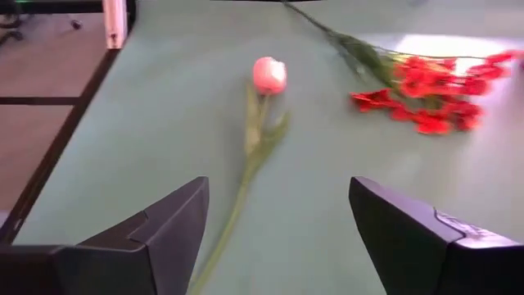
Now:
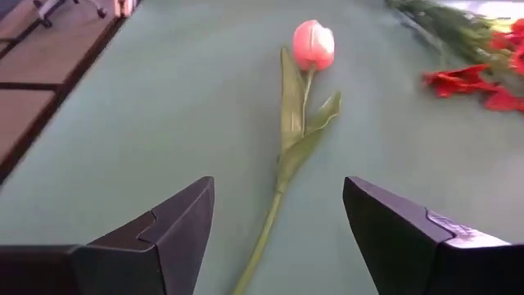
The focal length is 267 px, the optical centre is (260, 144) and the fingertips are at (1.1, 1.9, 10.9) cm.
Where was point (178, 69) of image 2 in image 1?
[165, 94]
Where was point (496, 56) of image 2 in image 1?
[398, 82]
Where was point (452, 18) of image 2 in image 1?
[368, 52]
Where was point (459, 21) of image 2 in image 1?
[373, 55]
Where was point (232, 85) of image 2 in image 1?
[206, 107]
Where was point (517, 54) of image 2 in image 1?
[408, 82]
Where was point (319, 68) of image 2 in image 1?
[273, 93]
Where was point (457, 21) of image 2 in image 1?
[372, 55]
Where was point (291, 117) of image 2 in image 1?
[252, 132]
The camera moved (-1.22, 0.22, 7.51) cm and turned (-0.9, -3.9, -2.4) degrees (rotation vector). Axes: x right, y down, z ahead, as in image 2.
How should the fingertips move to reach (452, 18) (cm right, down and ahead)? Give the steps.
In image 1: (368, 52)
Lens distortion: small
With the camera's turn undone = (368, 52) rotated by (0.9, 3.9, 2.4) degrees = (394, 49)
Shift in x = 394 - 452 = -58 px
Pixels from centre = 394 - 260 = 134 px
Depth = (focal length · move right - pixels from centre · move ahead) / shift = (267 · (-1.22) - 134 · 7.51) / (-58) = (-325.74 - 1006.34) / (-58) = -1332.08 / (-58) = 23.0 cm
Right of the camera ≈ 16.7 cm
Down from the camera ≈ -11.1 cm
Offset = (right, down, depth) - fingertips = (16.7, -11.1, 23.0) - (1.1, 1.9, 10.9) = (15.6, -13.0, 12.1) cm
Between the fingers? no
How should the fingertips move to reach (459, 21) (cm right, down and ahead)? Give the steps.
In image 1: (373, 55)
Lens distortion: small
With the camera's turn undone = (373, 55) rotated by (0.9, 3.9, 2.4) degrees = (400, 53)
Shift in x = 400 - 459 = -59 px
Pixels from centre = 400 - 260 = 140 px
Depth = (focal length · move right - pixels from centre · move ahead) / shift = (267 · (-1.22) - 140 · 7.51) / (-59) = (-325.74 - 1051.4) / (-59) = -1377.14 / (-59) = 23.3 cm
Right of the camera ≈ 17.6 cm
Down from the camera ≈ -10.9 cm
Offset = (right, down, depth) - fingertips = (17.6, -10.9, 23.3) - (1.1, 1.9, 10.9) = (16.5, -12.8, 12.4) cm
Between the fingers? no
